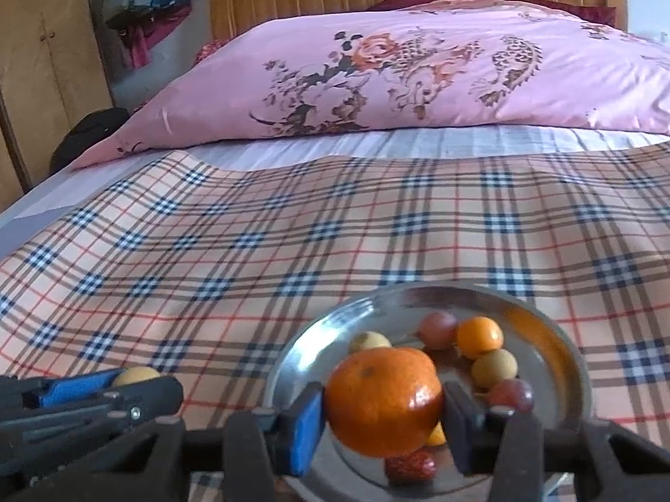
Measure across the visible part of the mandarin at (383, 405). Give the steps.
Physical size ~ 3.5 cm
Endpoints: (383, 347), (383, 457)
Apparent size = 457 - 347 = 110 px
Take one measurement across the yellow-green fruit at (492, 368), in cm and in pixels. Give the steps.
Physical size ~ 3.2 cm
Endpoints: (472, 377), (515, 358)
Apparent size = sqrt((515 - 472)**2 + (377 - 358)**2) = 47 px
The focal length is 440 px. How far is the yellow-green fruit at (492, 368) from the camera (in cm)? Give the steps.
Distance = focal length * physical size / apparent size = 440 * 3.2 / 47 = 30.0 cm
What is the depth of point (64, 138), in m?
1.656
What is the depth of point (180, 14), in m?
1.830
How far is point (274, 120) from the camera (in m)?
0.831
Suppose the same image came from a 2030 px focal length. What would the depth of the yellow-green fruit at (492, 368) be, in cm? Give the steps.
Distance = focal length * physical size / apparent size = 2030 * 3.2 / 47 = 138.2 cm
